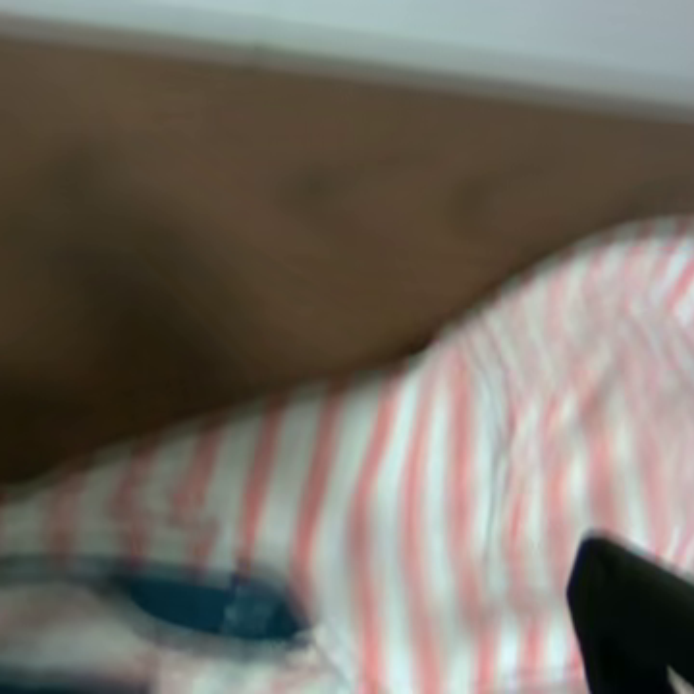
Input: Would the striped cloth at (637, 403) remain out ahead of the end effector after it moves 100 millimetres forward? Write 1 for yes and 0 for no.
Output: 1
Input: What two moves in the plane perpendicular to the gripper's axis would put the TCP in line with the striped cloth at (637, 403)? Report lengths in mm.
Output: Move the gripper 186 millimetres to the right and 88 millimetres down.
